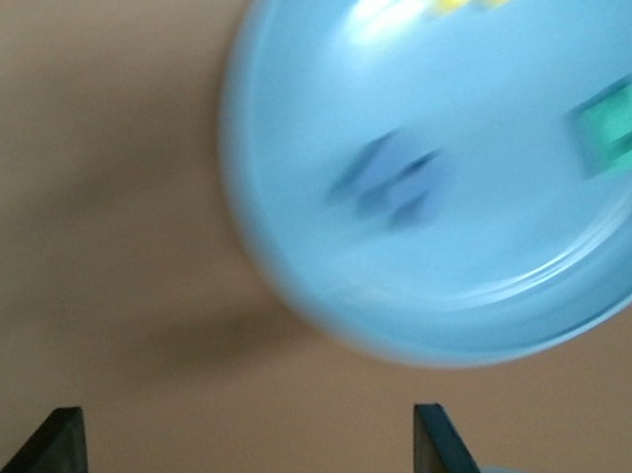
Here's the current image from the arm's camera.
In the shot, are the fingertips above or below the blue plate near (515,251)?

below

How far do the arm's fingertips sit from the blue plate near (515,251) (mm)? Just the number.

141

